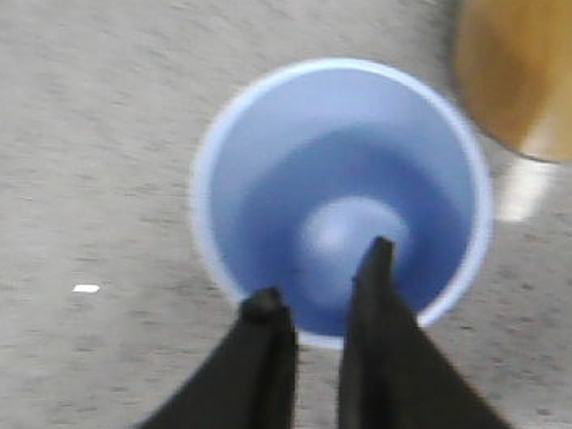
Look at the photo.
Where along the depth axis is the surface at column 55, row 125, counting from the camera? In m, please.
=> 0.338 m
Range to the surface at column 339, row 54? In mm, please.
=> 328 mm
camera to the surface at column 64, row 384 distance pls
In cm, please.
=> 31.3 cm
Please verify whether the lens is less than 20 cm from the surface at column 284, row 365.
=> yes
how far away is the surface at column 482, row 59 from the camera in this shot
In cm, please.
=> 26.3 cm
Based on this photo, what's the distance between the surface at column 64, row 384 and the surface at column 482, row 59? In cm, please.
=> 19.7 cm
